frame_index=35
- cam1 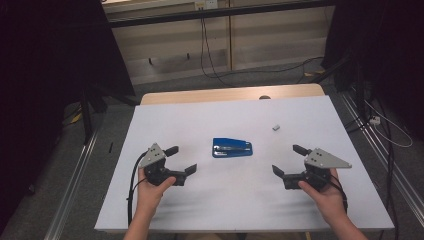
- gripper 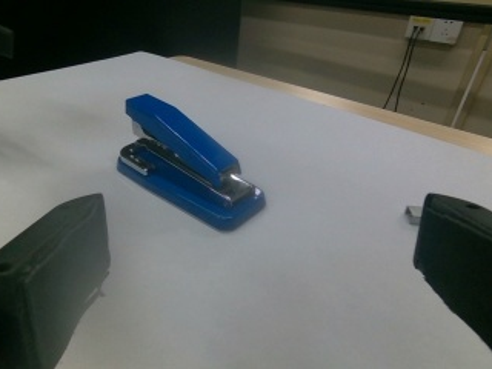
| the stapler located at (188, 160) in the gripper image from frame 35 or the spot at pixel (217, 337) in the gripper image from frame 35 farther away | the stapler located at (188, 160) in the gripper image from frame 35 |
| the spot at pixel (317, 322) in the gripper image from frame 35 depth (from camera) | 6.9 inches |
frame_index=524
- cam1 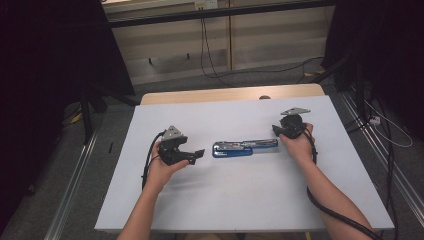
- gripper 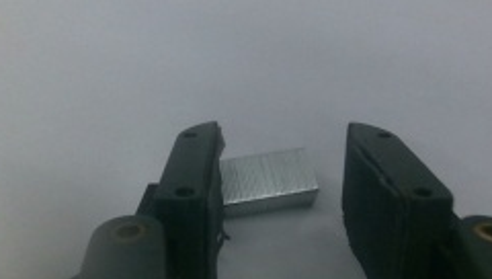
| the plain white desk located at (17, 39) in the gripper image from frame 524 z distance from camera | 5.5 inches |
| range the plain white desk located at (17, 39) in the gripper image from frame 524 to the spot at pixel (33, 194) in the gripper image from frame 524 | 2.2 inches |
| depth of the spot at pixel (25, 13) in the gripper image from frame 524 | 5.8 inches |
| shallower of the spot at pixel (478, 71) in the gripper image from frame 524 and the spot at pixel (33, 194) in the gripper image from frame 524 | the spot at pixel (33, 194) in the gripper image from frame 524 |
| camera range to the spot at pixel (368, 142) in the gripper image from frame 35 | 13.9 inches |
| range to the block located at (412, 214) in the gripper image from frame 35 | 9.6 inches |
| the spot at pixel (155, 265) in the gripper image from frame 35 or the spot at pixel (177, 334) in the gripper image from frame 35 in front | the spot at pixel (177, 334) in the gripper image from frame 35 |
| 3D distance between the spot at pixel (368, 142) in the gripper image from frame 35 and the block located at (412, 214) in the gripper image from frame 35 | 5.0 inches |
